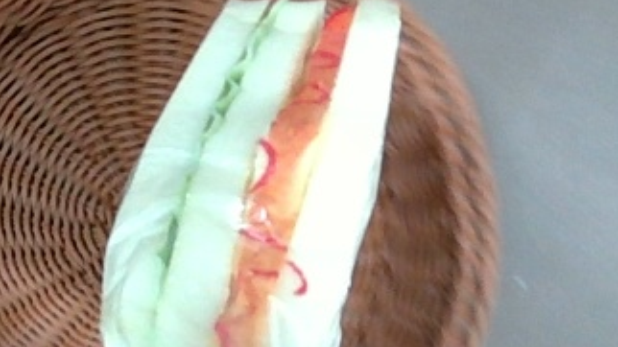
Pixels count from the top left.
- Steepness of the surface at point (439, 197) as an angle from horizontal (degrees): 63
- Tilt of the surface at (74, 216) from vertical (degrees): 87
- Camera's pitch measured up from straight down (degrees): 9
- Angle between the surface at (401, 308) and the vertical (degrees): 32
